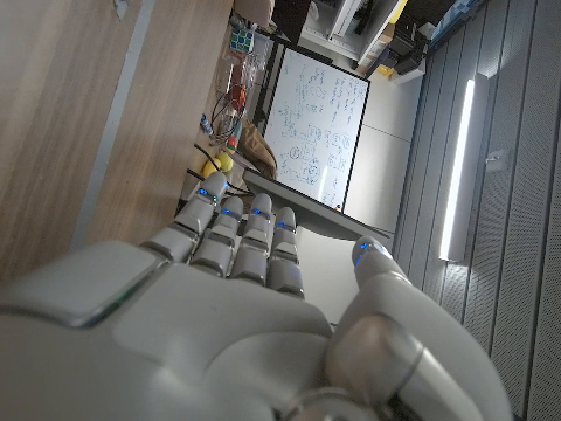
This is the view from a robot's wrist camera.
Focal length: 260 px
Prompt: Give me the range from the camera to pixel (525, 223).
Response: 1.28 m

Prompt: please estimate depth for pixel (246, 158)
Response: 1.34 m

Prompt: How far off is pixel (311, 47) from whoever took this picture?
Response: 2.37 m

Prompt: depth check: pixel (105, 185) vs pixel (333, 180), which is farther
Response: pixel (333, 180)

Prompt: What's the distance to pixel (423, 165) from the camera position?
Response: 2.24 m

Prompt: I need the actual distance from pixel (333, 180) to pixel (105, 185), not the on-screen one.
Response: 1.95 m

